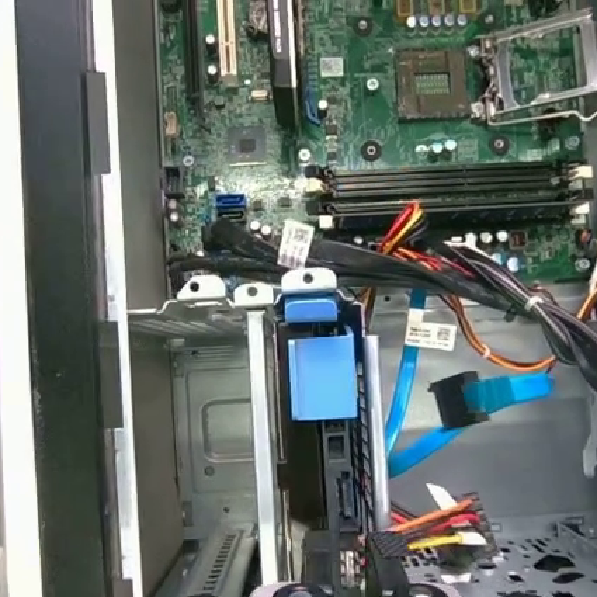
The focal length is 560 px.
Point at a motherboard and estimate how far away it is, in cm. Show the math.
Location: (322, 113)
Edges: (165, 141), (582, 141)
Size in pixels = 582 - 165 = 417 px
True size ~ 24.1 cm
Depth = focal length * true size / size in pixels = 560 * 24.1 / 417 = 32.4 cm
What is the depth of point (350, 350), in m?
0.18
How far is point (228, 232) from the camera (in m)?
0.26
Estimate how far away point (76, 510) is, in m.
0.16
